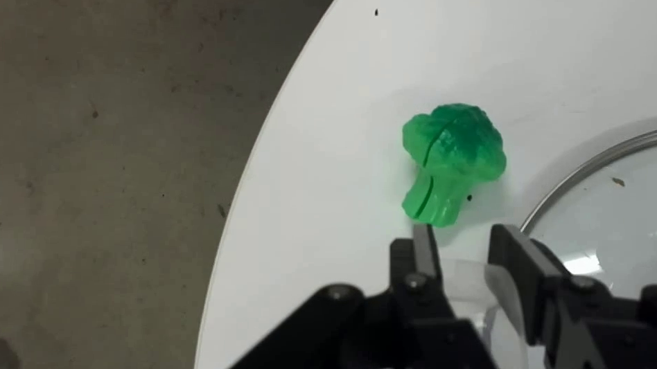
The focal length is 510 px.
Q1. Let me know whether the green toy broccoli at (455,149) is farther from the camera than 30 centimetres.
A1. no

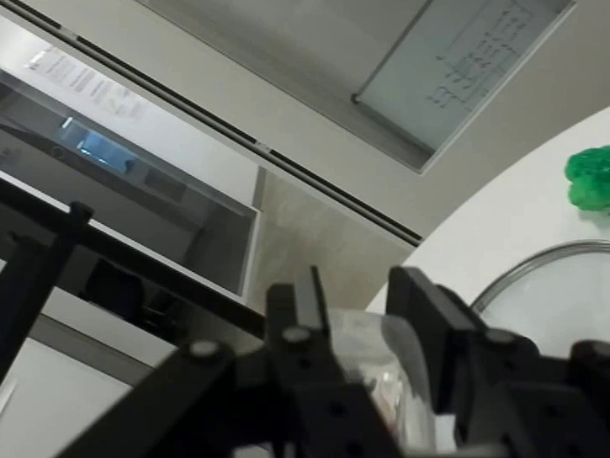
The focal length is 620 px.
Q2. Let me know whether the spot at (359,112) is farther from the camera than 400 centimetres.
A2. no

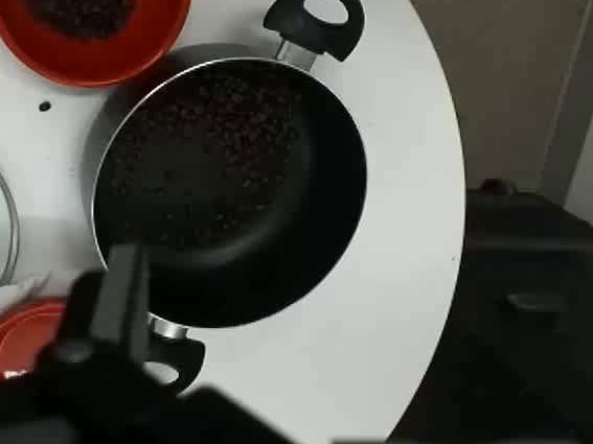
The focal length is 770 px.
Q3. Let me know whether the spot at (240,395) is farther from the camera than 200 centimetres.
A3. no

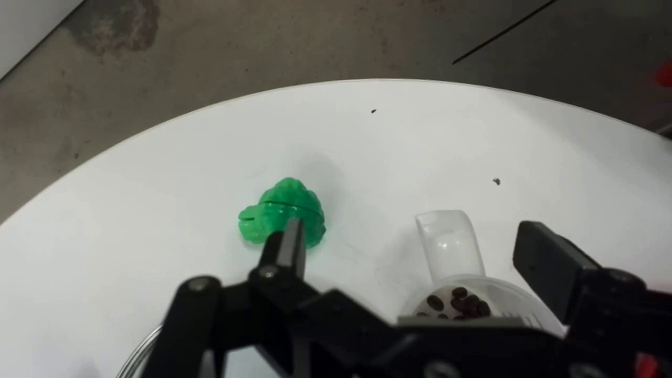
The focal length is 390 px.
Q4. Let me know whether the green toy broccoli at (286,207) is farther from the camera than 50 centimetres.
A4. no

